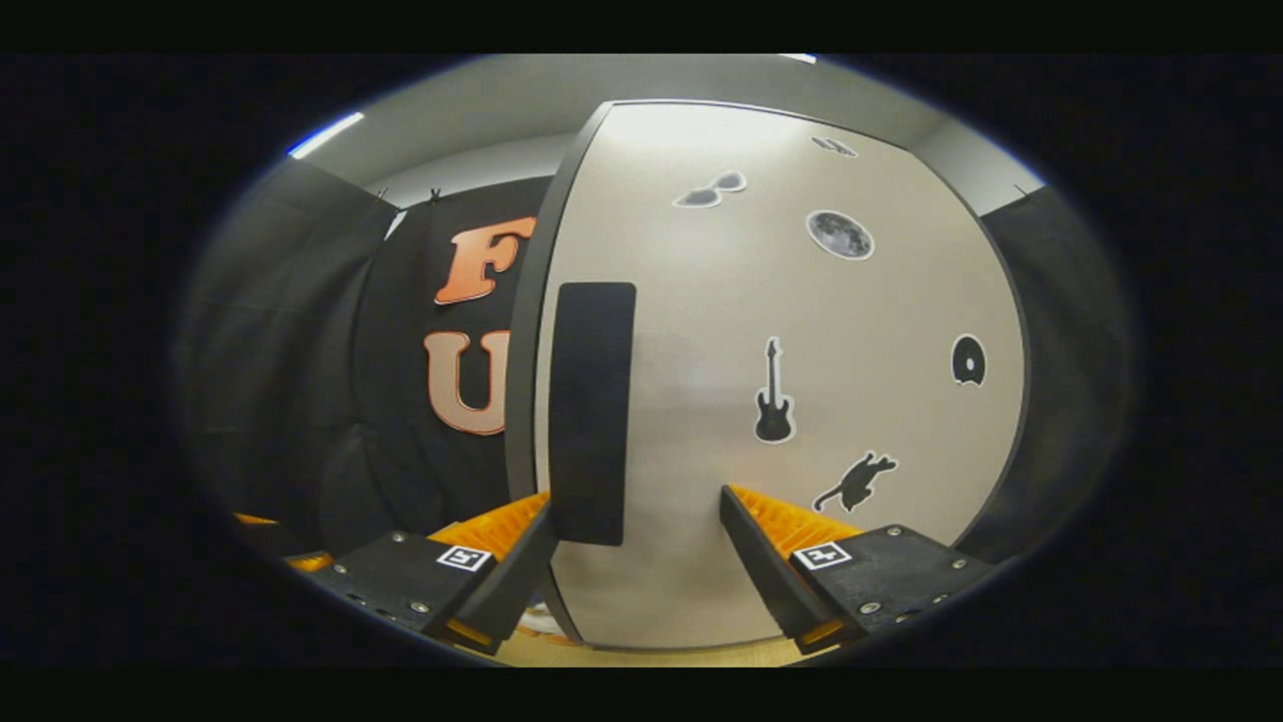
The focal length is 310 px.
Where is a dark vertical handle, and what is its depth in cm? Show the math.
Pixel: (589, 369)
Edge pixels: (549, 410), (628, 414)
Apparent size = sqrt((628 - 549)^2 + (414 - 410)^2) = 79 px
Real size: about 3.3 cm
Distance from the camera = focal length * real size / apparent size = 310 * 3.3 / 79 = 12.9 cm
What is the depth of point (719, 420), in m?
0.16
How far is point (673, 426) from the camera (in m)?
0.16
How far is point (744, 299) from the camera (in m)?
0.16
